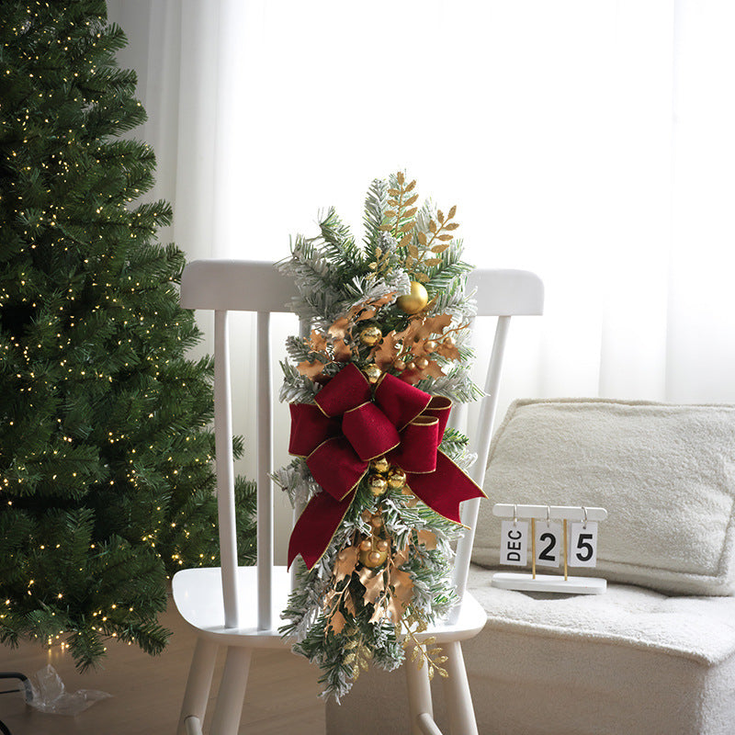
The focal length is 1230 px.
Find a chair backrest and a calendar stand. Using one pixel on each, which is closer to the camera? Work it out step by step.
Chair backrest: pixel (275, 299), depth ≈ 133.5 cm
Calendar stand: pixel (549, 579), depth ≈ 194.6 cm
Comparison: 133.5 < 194.6
Closer to the camera: chair backrest
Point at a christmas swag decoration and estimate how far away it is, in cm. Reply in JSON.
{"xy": [377, 434], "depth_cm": 125.5}
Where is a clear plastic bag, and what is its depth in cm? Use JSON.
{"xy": [58, 695], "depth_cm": 223.6}
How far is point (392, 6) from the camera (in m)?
2.821
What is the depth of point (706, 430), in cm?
207.7
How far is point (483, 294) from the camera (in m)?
1.393
